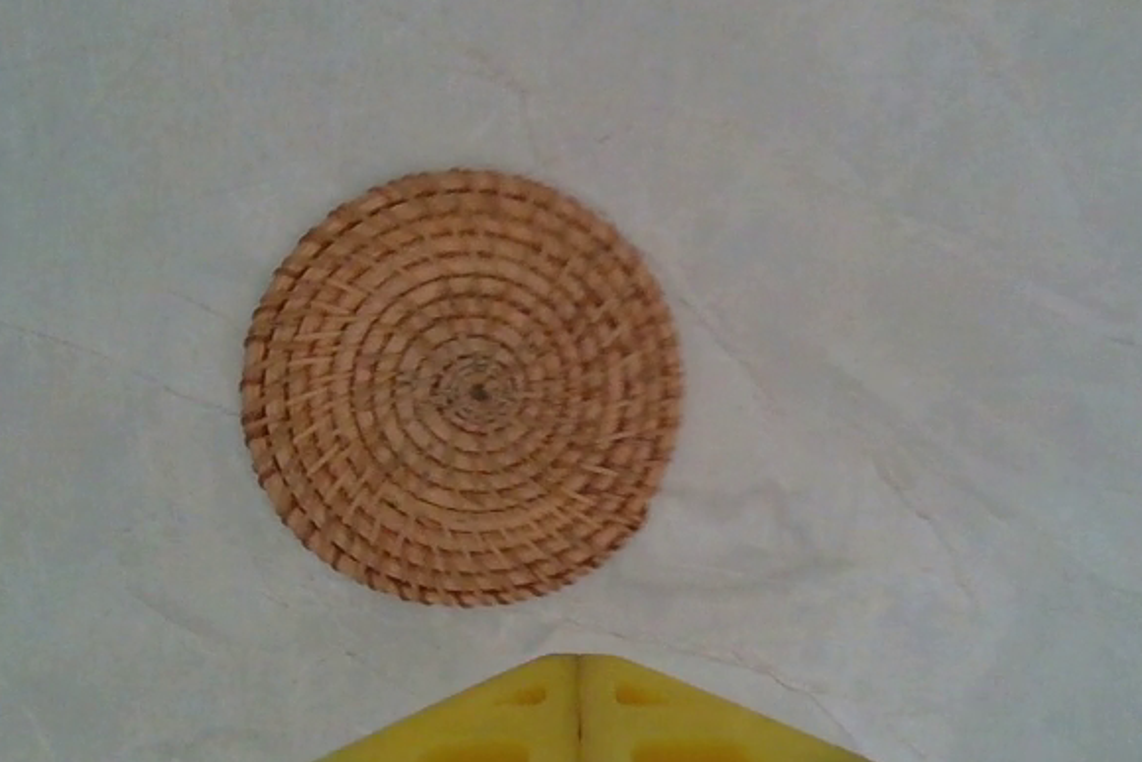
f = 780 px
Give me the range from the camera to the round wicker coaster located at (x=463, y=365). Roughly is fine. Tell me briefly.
The range from the camera to the round wicker coaster located at (x=463, y=365) is 7 inches.
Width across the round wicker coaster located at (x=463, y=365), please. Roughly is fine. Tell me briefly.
Edge to edge, the round wicker coaster located at (x=463, y=365) spans 4 inches.
